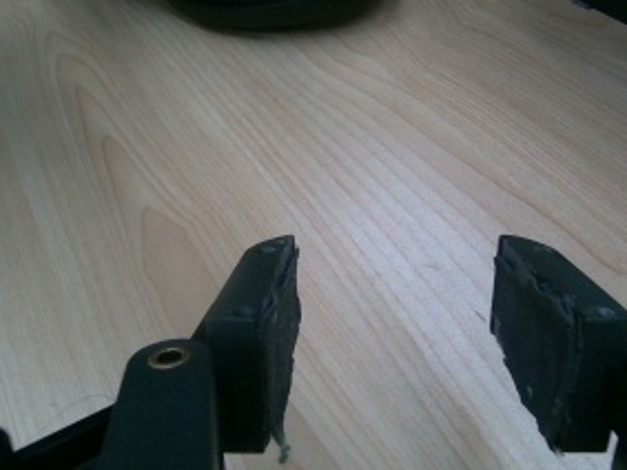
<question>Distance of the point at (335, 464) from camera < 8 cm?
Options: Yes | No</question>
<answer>No</answer>
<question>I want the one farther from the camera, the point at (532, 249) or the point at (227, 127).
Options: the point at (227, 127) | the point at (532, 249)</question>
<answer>the point at (227, 127)</answer>
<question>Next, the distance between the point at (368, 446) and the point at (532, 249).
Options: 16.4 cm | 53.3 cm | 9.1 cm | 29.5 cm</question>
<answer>9.1 cm</answer>
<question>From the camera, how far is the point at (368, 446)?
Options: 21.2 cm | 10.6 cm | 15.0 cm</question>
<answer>15.0 cm</answer>
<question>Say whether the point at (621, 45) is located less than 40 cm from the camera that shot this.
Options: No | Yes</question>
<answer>Yes</answer>
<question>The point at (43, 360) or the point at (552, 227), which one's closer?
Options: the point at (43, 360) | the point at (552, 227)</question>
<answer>the point at (552, 227)</answer>
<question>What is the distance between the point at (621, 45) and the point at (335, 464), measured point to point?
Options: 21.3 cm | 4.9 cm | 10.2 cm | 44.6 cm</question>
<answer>21.3 cm</answer>
